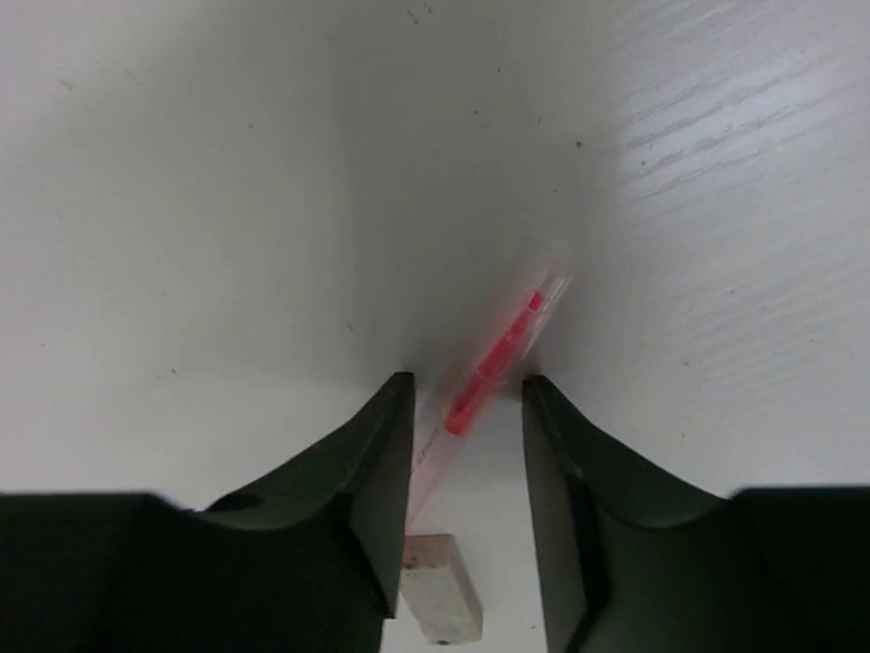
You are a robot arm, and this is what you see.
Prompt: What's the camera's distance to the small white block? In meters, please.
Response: About 0.190 m

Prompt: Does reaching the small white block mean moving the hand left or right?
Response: Left

